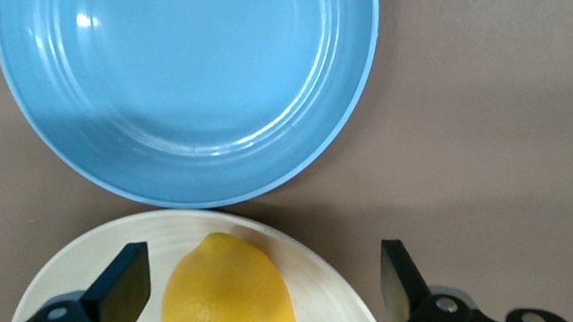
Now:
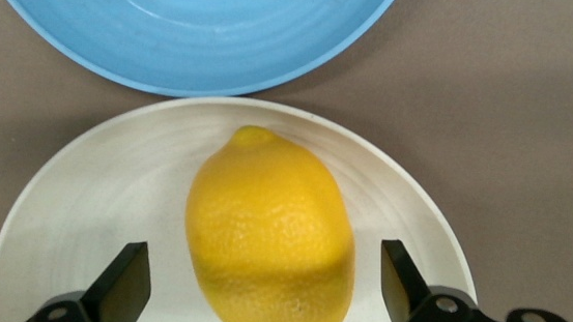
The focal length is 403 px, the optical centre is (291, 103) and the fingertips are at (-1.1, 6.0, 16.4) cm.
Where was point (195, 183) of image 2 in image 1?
[169, 282]
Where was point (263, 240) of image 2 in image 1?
out of view
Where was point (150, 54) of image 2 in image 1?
[142, 163]
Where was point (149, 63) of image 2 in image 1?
[140, 173]
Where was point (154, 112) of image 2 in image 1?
[141, 218]
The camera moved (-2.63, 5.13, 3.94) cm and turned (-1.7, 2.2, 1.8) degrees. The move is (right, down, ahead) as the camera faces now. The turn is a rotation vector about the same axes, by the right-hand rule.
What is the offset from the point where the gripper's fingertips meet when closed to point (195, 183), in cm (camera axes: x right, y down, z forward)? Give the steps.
Same point in image 1: (169, 282)
Lens distortion: small
Without the rotation = (169, 282) rotated by (1.7, -2.2, -1.8) degrees = (159, 274)
Shift in y = 274 - 183 = 91 px
Pixels from centre = 274 - 103 = 171 px
Depth = (focal length * move down - pixels from centre * move ahead) / shift = (403 * 5.13 - 171 * 3.94) / 91 = (2067.39 - 673.74) / 91 = 1393.65 / 91 = 15.3 cm
Right of the camera = (x - centre x) * depth / focal length = (195 - 291) * 15.3 / 403 = -3.6 cm
Down from the camera = (y - centre y) * depth / focal length = (183 - 103) * 15.3 / 403 = 3.0 cm
Offset = (right, down, depth) - fingertips = (-3.6, 3.0, 15.3) - (-1.1, 6.0, 16.4) = (-2.5, -3.0, -1.1) cm
Would the fingertips close on that exact spot? no
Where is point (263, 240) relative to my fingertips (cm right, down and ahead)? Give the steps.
Same point in image 1: out of view, so can't triangulate
Depth by eye ~ 13.8 cm
Right of the camera = (x - centre x) * depth / focal length = (263 - 291) * 13.8 / 403 = -1.0 cm
Down from the camera = (y - centre y) * depth / focal length = (240 - 103) * 13.8 / 403 = 4.7 cm
Offset = (right, down, depth) - fingertips = (-1.0, 4.7, 13.8) - (-1.1, 6.0, 16.4) = (0.1, -1.3, -2.6) cm
Would the fingertips close on that exact spot? maybe
